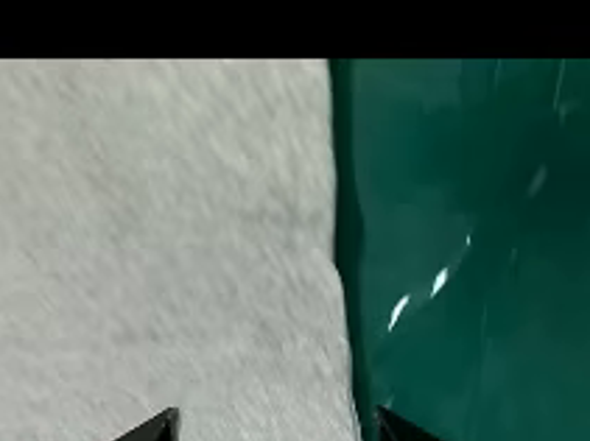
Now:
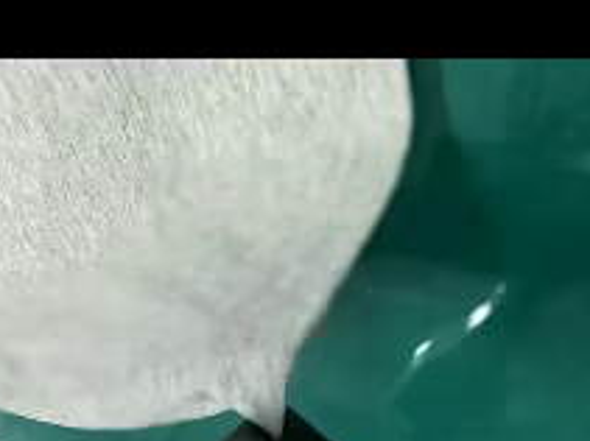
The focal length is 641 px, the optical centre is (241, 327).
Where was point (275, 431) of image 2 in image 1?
on the gripper
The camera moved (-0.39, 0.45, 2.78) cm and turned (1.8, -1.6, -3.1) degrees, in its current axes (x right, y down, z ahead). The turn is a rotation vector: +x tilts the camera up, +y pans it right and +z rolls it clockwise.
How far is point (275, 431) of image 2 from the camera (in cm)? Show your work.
Same point in image 1: it moves with the camera, so can't triangulate
Estimated depth ≈ 15.0 cm
